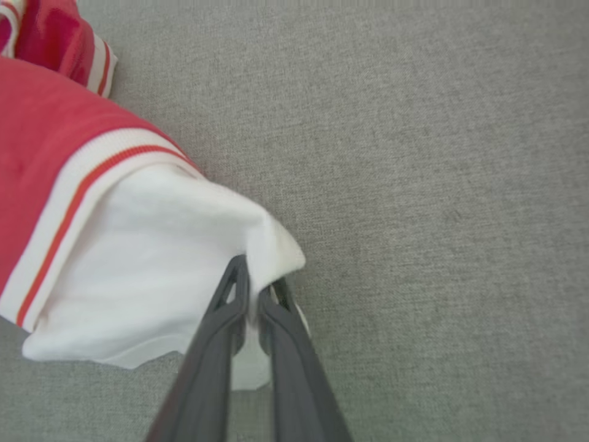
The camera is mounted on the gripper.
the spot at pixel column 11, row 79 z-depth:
103 millimetres.
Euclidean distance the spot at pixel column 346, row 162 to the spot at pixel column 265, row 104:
55 millimetres.
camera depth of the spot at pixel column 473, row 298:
122 millimetres.
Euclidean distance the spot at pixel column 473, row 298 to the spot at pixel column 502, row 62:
113 millimetres.
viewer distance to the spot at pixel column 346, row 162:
148 millimetres.
